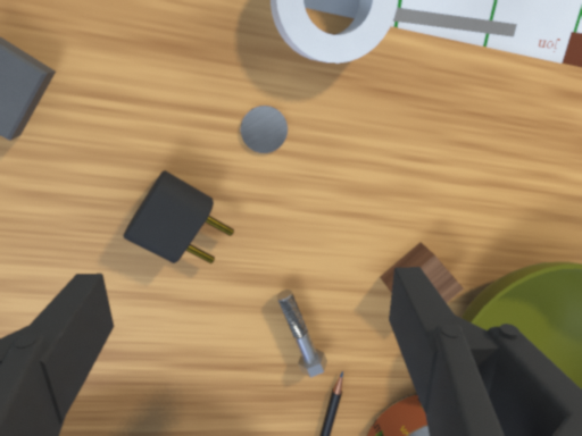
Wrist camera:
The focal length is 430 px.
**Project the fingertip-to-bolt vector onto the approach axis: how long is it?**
The bolt: 3.3 inches.

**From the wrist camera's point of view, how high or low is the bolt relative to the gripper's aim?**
Jog 4.0 inches down.

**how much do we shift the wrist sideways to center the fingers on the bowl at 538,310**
7.4 inches right, roughly.

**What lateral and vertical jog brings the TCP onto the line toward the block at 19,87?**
Approximately 3.9 inches left and 2.4 inches up.

